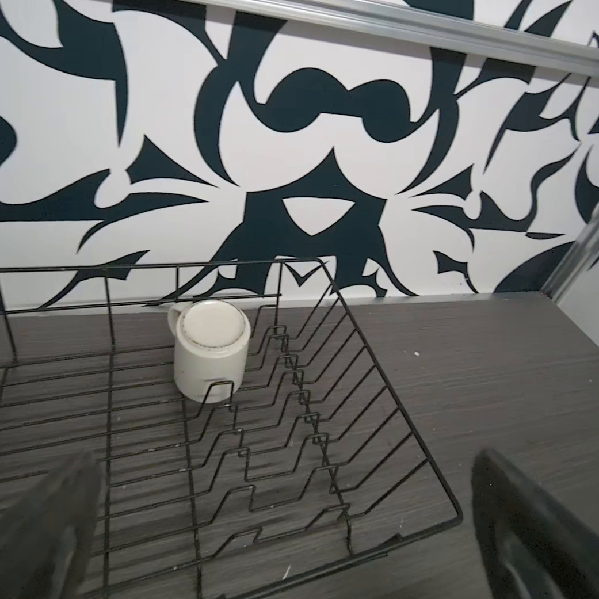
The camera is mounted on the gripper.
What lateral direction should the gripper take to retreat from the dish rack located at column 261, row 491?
right

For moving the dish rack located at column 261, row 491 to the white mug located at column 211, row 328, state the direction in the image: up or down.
up

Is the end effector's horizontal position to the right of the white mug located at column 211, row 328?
yes

